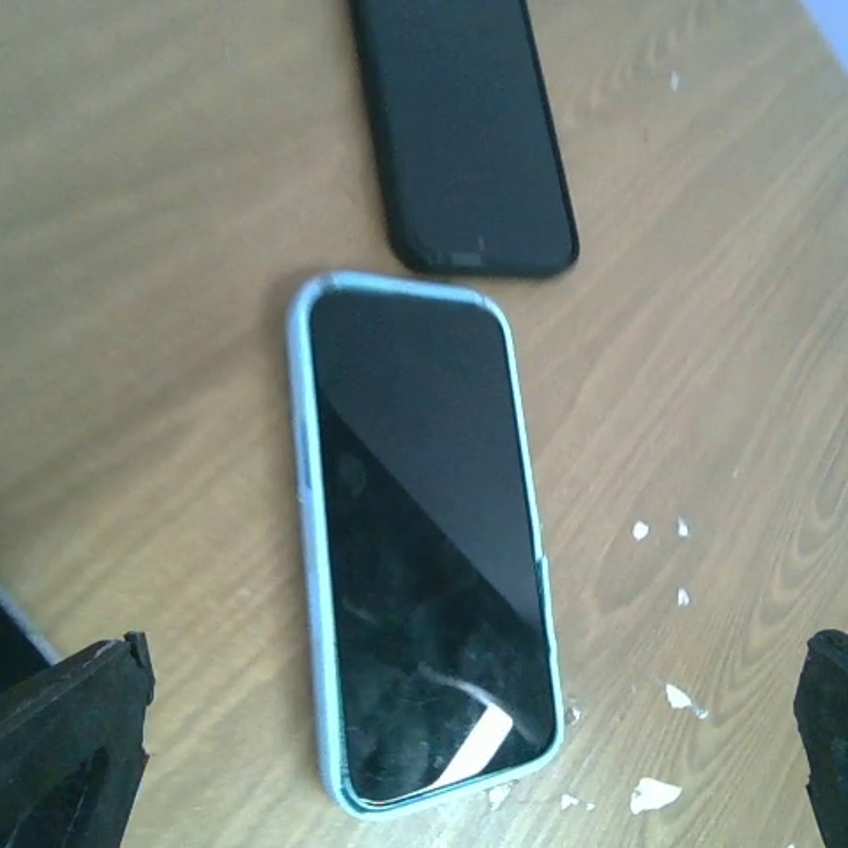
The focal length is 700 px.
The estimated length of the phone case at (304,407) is 15.2 centimetres.
